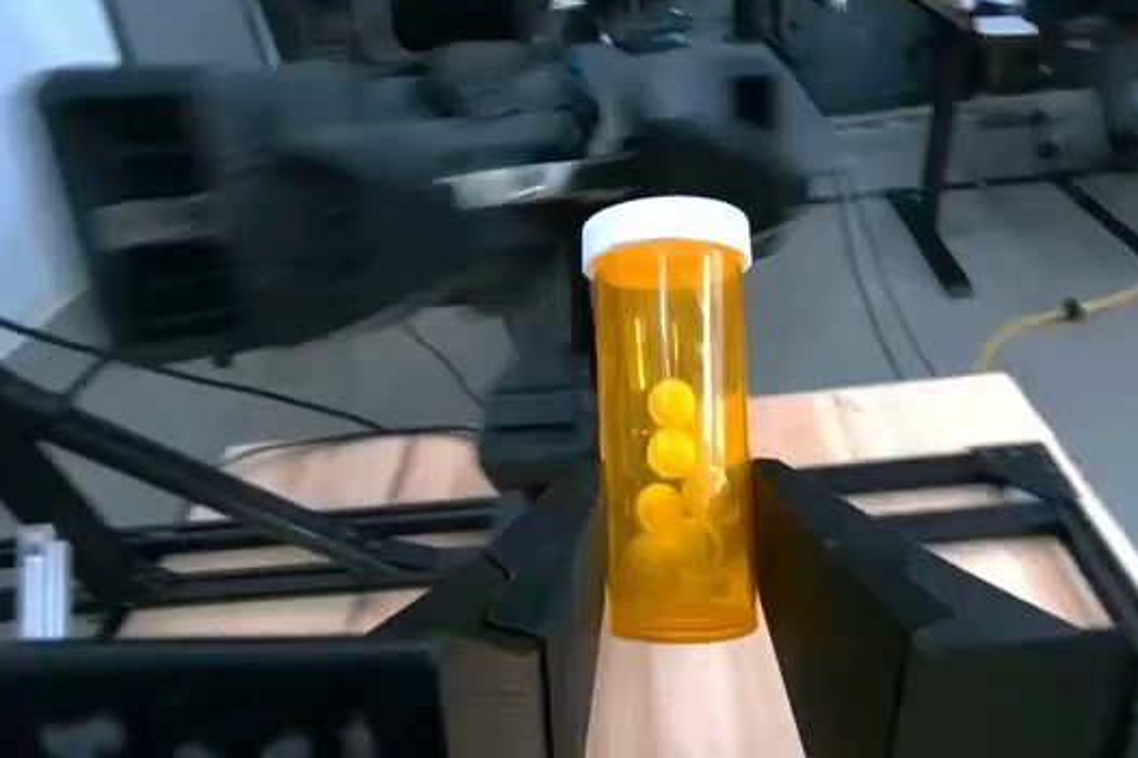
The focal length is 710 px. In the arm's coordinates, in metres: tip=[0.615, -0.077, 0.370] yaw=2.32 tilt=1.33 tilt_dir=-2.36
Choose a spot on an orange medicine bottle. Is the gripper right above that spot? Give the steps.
Orange medicine bottle: pixel (669, 442)
Where the gripper would land: (688, 487)
Error right in the picture ≈ -0.002 m
Error up in the picture ≈ -0.004 m
Picture right, in the arm's axes = (cos(yaw), sin(yaw)) = (cos(2.32), sin(2.32)) = (-0.681, 0.732)
Picture up, in the arm's axes = (-sin(yaw), cos(yaw)) = (-0.732, -0.681)
Move = error right × picture right + error up × picture up = -0.002 × (-0.681, 0.732) + (-0.004) × (-0.732, -0.681) = (0.004, 0.001) m
Target = tip + move = (0.615, -0.077) + (0.004, 0.001) = (0.619, -0.076) m
Length of the move = √(0.004² + 0.001²) = 0.004 m
Lined up (within 0.02 m)? 0.004 < 0.02, so yes
